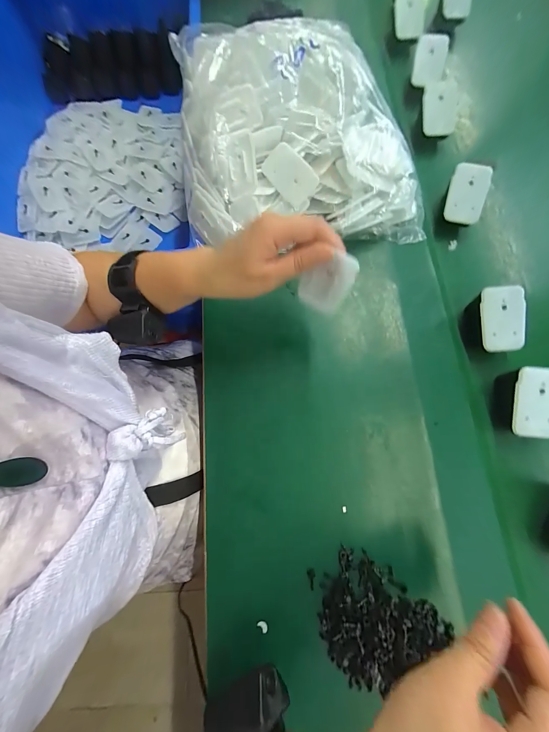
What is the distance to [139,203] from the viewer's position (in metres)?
0.50

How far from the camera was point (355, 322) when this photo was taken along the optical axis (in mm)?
317

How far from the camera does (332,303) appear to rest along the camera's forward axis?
0.25 meters

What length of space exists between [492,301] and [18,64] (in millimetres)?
949

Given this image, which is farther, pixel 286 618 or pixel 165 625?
pixel 165 625

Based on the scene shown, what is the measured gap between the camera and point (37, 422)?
168 millimetres

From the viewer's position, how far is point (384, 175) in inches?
11.84

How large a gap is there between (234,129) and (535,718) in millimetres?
529

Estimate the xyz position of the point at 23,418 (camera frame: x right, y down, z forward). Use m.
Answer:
(-0.154, 0.032, 0.161)

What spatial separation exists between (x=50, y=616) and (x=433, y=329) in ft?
1.31

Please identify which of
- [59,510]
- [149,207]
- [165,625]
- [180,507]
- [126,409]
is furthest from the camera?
[165,625]

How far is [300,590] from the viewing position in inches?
10.36

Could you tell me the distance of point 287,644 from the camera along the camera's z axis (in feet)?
0.83

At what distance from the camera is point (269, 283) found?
0.22 metres

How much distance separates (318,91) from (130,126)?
16.38 inches

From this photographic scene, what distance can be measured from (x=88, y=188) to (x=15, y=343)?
47.5 centimetres

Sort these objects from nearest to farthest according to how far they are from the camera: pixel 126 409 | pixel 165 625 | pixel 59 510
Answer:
pixel 59 510, pixel 126 409, pixel 165 625

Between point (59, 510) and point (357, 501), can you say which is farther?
point (357, 501)

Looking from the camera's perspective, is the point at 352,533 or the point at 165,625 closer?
the point at 352,533

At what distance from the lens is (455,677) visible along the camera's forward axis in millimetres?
155

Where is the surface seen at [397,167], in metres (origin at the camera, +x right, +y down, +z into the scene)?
(0.141, -0.228, 0.301)

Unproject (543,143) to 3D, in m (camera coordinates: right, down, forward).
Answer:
(0.694, -0.575, 0.677)

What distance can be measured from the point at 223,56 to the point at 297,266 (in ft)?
0.98
